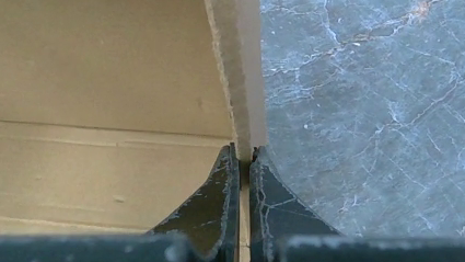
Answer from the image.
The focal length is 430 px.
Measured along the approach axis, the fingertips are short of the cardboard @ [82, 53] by 5.8 cm.
